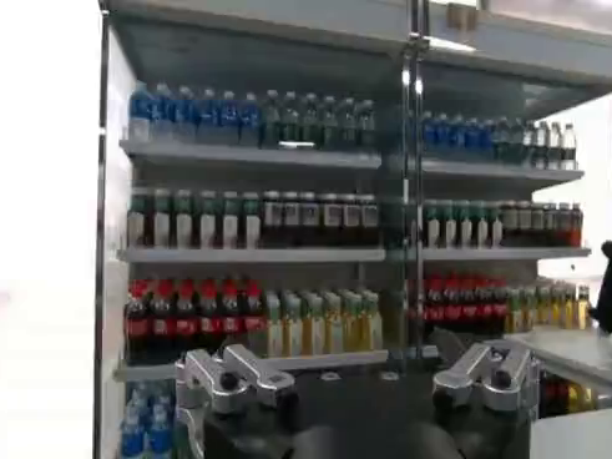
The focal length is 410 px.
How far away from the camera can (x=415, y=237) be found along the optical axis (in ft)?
4.48

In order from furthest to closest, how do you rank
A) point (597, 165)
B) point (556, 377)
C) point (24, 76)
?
point (597, 165), point (24, 76), point (556, 377)

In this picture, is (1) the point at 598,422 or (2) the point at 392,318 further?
(2) the point at 392,318

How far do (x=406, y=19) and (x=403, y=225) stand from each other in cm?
71.5

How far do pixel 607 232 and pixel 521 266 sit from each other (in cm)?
90.8

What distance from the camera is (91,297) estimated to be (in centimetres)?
181.3

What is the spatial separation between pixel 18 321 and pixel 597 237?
10.086ft

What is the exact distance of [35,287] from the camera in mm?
1775

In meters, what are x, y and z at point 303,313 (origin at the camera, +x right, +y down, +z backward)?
(-0.007, 0.294, -1.437)

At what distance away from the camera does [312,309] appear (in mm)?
1423

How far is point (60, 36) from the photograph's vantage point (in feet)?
5.98

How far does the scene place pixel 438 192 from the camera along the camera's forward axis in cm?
187.8

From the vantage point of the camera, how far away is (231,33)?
1.38 metres

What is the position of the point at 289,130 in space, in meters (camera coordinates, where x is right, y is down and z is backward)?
(-0.056, -0.356, -1.492)

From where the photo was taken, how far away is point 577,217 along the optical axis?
68.46 inches

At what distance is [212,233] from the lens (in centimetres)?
138.0

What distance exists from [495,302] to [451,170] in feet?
1.81

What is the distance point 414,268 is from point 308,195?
0.45 m

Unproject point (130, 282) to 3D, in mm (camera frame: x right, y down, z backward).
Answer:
(-664, 201, -1591)

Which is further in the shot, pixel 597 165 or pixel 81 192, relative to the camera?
pixel 597 165

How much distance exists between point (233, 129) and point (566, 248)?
1461 millimetres

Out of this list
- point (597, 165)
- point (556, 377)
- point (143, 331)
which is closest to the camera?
point (143, 331)

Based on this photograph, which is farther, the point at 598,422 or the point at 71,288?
the point at 71,288
